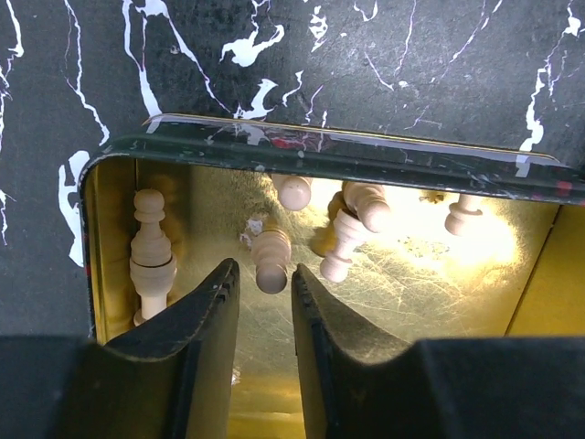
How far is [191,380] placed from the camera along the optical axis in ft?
0.194

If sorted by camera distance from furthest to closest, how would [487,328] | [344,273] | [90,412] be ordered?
[487,328] > [344,273] > [90,412]

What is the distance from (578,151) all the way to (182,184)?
0.155 meters

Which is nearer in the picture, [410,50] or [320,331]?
[320,331]

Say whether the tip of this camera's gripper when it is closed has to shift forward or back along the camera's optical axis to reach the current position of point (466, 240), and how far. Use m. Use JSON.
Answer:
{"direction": "forward", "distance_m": 0.019}

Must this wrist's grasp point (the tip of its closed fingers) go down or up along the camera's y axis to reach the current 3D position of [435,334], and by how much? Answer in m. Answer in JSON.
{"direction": "down", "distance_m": 0.034}

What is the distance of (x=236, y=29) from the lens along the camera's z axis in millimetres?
135

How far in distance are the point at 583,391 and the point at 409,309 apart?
15.3 cm

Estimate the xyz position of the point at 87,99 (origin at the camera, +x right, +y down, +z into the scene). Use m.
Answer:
(-0.076, -0.044, 0.141)

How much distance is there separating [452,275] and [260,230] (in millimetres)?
85

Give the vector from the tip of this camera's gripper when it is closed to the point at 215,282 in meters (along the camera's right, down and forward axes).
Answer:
(-0.012, -0.001, -0.034)

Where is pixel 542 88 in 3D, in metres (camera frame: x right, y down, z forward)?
(0.091, -0.048, 0.149)

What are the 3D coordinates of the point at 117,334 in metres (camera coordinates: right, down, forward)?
(-0.067, 0.044, 0.146)

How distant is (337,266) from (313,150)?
0.191ft

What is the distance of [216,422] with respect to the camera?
0.289 feet

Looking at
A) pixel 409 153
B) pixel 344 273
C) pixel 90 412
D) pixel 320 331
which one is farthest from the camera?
pixel 344 273

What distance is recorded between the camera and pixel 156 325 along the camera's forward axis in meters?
0.083

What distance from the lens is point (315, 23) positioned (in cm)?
13.6

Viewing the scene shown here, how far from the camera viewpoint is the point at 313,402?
0.251ft

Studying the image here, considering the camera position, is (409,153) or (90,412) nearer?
(90,412)

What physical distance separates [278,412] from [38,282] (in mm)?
132

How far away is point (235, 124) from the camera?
13.6 cm

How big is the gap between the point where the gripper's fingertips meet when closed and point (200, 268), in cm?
3.3

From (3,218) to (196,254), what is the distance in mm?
82

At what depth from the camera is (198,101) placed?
0.472 ft

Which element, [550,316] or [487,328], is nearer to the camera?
[550,316]

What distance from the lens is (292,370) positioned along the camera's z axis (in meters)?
0.192
